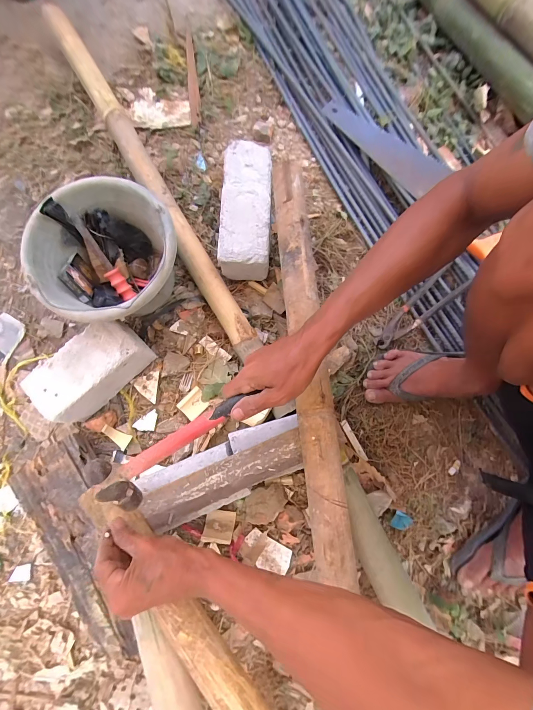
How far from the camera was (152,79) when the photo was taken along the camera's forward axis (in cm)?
71.2

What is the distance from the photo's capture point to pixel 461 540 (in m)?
0.551

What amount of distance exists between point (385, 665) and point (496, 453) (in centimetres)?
50.3

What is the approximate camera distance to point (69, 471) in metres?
0.519

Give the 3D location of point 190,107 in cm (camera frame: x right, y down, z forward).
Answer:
(-18.6, -60.7, 71.1)

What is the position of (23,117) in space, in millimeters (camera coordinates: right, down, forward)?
(-587, -576, 702)

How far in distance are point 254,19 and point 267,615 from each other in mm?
1220

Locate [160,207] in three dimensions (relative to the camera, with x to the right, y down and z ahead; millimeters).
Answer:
(-184, -257, 504)

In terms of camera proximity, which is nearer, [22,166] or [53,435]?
[53,435]

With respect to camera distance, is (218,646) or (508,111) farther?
(508,111)

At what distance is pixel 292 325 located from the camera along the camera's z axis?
1.651 ft

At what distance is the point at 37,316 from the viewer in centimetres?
63.9

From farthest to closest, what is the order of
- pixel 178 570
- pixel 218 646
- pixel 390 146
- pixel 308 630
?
pixel 390 146, pixel 218 646, pixel 178 570, pixel 308 630

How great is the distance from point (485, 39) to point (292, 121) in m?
0.480

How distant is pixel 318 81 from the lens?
718mm

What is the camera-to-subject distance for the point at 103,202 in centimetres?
54.8

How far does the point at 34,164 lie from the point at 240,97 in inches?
20.82

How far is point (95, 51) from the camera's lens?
735 mm

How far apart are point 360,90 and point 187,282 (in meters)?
0.640

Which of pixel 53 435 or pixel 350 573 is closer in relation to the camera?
pixel 350 573

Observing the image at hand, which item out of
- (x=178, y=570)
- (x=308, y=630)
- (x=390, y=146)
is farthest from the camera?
(x=390, y=146)

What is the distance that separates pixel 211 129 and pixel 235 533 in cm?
91.2

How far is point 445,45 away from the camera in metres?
0.775
